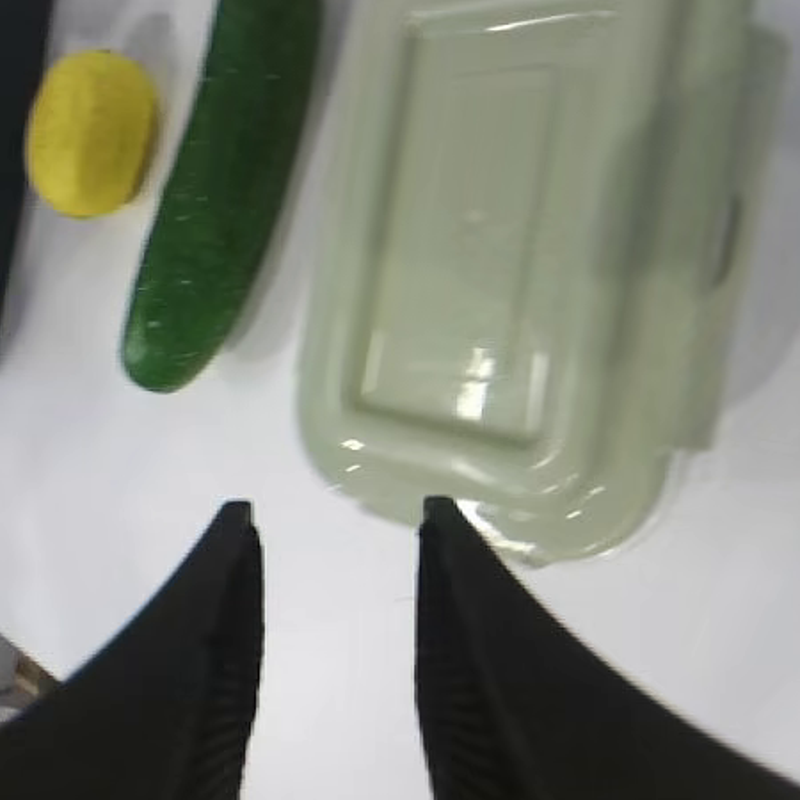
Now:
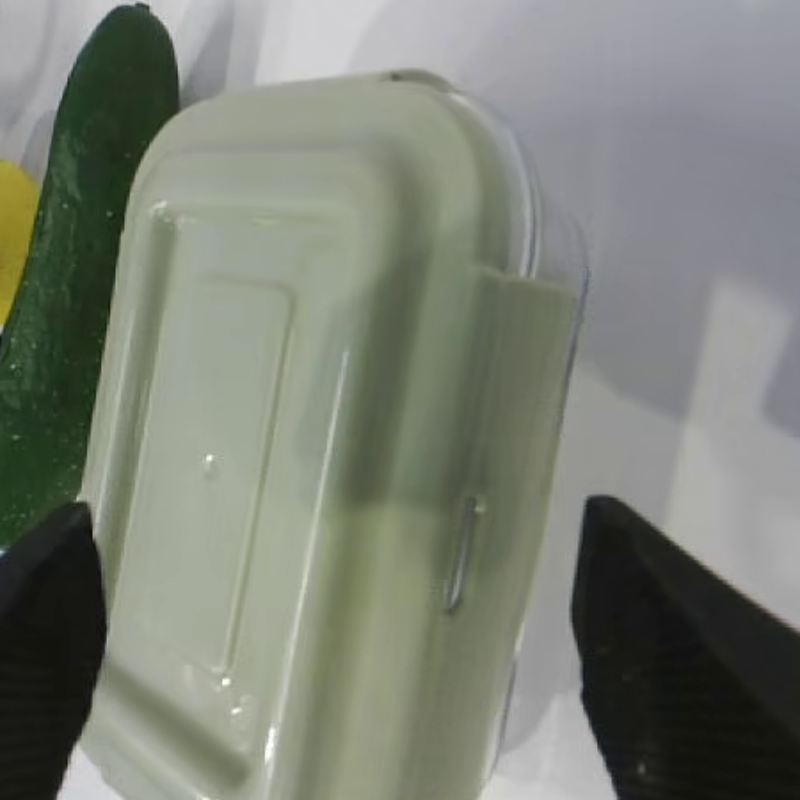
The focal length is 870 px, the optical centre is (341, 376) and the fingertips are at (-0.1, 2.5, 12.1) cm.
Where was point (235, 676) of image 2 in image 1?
[515, 374]
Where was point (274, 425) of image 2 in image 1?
[551, 173]
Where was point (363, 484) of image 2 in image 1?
[647, 195]
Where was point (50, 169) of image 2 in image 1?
[214, 38]
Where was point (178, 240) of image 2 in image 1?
[424, 47]
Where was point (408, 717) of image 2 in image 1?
[683, 370]
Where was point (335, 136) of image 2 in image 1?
out of view
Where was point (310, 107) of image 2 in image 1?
out of view
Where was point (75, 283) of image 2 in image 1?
[241, 140]
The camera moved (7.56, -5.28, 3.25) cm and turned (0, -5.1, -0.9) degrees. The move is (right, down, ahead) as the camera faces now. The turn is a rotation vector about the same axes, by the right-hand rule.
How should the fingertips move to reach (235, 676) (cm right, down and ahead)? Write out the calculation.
In image 1: (515, 374)
Lens distortion: small
Without the rotation = (515, 374) rotated by (0, 5.1, 0.9) degrees = (597, 377)
Parallax in x = 597 - 235 = 362 px
Pixels from centre = 597 - 341 = 256 px
Depth = (focal length · move right - pixels from centre · move ahead) / parallax = (870 · 7.56 - 256 · 3.25) / 362 = (6577.2 - 832) / 362 = 5745.2 / 362 = 15.9 cm
Right of the camera = (x - centre x) · depth / focal length = (235 - 341) · 15.9 / 870 = -1.9 cm
Down from the camera = (y - centre y) · depth / focal length = (676 - 376) · 15.9 / 870 = 5.5 cm
From the fingertips = (right, down, depth) - fingertips = (-1.9, 5.5, 15.9) - (-0.1, 2.5, 12.1) = (-1.8, 3.0, 3.8) cm
Would closing now pinch that exact spot? no
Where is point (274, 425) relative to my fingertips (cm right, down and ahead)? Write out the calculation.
In image 1: (551, 173)
Lens distortion: small
Without the rotation = (551, 173) rotated by (0, 5.1, 0.9) degrees = (638, 172)
Parallax in x = 638 - 274 = 364 px
Pixels from centre = 638 - 341 = 297 px
Depth = (focal length · move right - pixels from centre · move ahead) / parallax = (870 · 7.56 - 297 · 3.25) / 364 = (6577.2 - 965.25) / 364 = 5611.95 / 364 = 15.4 cm
Right of the camera = (x - centre x) · depth / focal length = (274 - 341) · 15.4 / 870 = -1.2 cm
Down from the camera = (y - centre y) · depth / focal length = (425 - 376) · 15.4 / 870 = 0.9 cm
From the fingertips = (right, down, depth) - fingertips = (-1.2, 0.9, 15.4) - (-0.1, 2.5, 12.1) = (-1.1, -1.6, 3.3) cm
Would closing now pinch that exact spot? no
